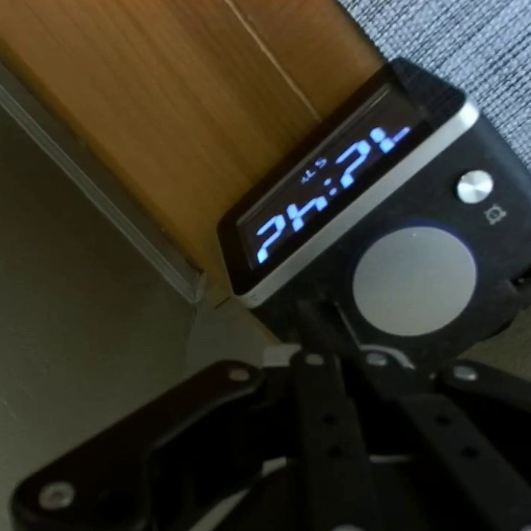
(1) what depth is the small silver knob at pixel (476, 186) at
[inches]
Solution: I'd say 6.5 inches.
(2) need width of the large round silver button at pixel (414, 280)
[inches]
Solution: Looks like 1.5 inches.
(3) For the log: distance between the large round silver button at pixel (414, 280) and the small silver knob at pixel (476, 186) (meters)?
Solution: It's about 0.034 meters.
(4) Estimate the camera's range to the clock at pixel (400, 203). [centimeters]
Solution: It's roughly 17.0 centimeters from the lens.
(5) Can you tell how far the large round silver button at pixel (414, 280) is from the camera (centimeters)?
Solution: Around 17.7 centimeters.
